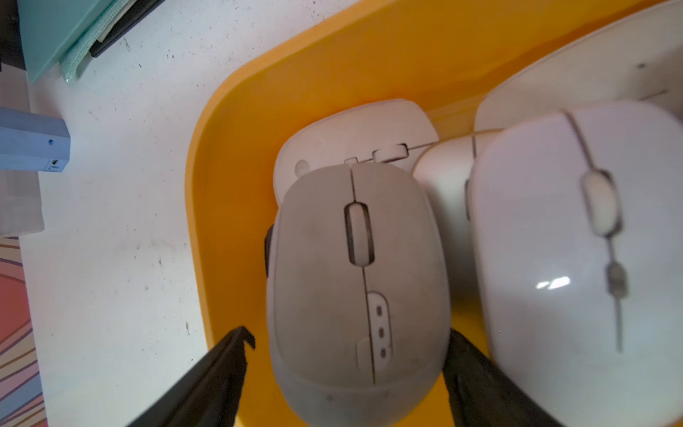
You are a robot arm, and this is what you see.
Would you say the end effector should go up or down, in its camera view, to point directly at the white mouse at pixel (577, 178)?

Up

How far sideways must you move the gripper to be aligned with the white mouse at pixel (577, 178)? No need to be exact.

6 centimetres right

